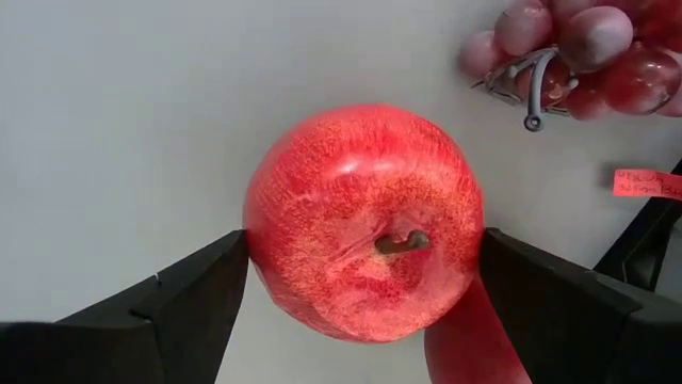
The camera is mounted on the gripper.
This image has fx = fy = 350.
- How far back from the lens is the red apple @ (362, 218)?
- Maybe 0.089 m.
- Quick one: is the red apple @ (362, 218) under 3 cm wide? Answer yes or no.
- no
